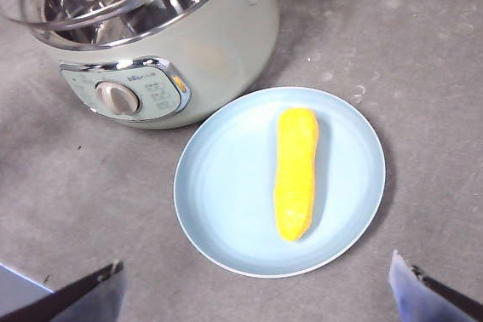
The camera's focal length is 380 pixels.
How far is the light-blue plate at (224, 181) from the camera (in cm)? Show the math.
Actual size ~ 19.9 cm
Edge pixels: (175, 182), (384, 182)
Size in pixels = 384 - 175 = 209 px
Distance = focal length * actual size / size in pixels = 380 * 19.9 / 209 = 36.2 cm
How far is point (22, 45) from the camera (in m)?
0.575
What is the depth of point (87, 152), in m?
0.455
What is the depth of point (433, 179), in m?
0.347
